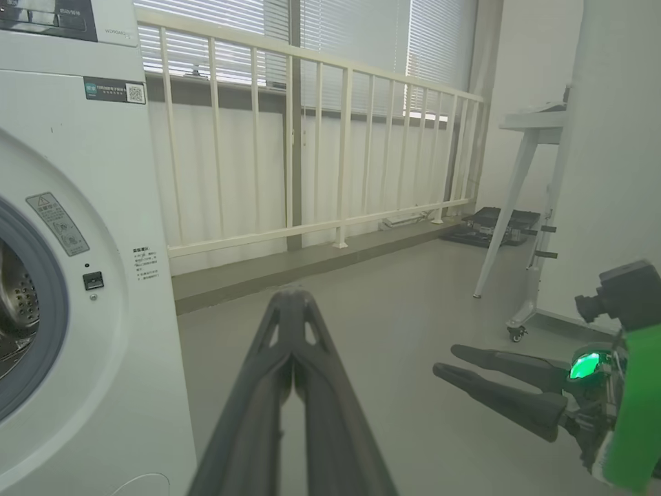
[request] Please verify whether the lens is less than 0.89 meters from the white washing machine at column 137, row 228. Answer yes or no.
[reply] Yes
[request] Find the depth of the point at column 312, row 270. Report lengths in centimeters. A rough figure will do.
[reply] 170 centimeters
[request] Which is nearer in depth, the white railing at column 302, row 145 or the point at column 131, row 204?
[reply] The point at column 131, row 204
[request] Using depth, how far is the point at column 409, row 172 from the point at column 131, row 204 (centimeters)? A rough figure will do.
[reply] 189 centimeters
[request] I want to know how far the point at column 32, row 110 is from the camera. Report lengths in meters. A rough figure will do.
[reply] 0.31 meters
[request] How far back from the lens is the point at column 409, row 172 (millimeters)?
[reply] 2099 millimeters
